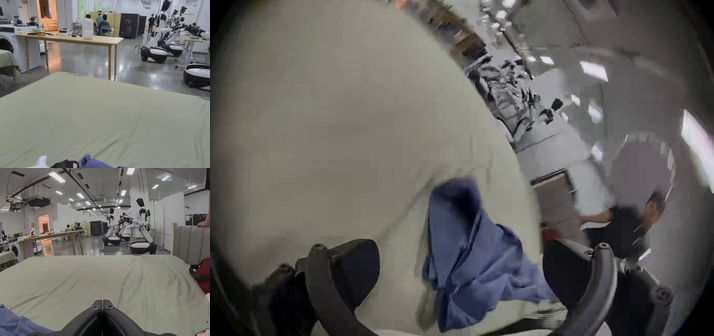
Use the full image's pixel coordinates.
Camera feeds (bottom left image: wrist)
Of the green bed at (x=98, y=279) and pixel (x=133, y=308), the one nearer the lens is pixel (x=133, y=308).
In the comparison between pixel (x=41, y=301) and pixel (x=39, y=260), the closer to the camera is pixel (x=41, y=301).
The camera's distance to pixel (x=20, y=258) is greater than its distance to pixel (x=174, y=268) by 147.8 cm.
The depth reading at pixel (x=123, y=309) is 33.0 cm.
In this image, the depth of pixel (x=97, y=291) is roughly 46.1 cm.
